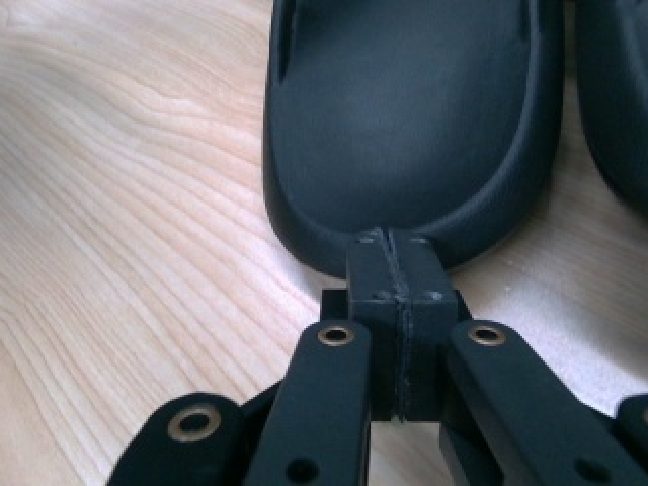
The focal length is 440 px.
<question>Let me know the depth of the point at x=541, y=223.
[A] 30.0 cm [B] 46.9 cm [C] 12.3 cm [D] 19.2 cm</question>
<answer>C</answer>
<question>Taking the point at x=17, y=270 as the closer one, how much farther is the point at x=67, y=51?
[A] 5.0 cm [B] 9.5 cm</question>
<answer>B</answer>
<question>The point at x=484, y=464 — depth?
[A] 2.5 cm [B] 3.9 cm [C] 6.3 cm</question>
<answer>C</answer>
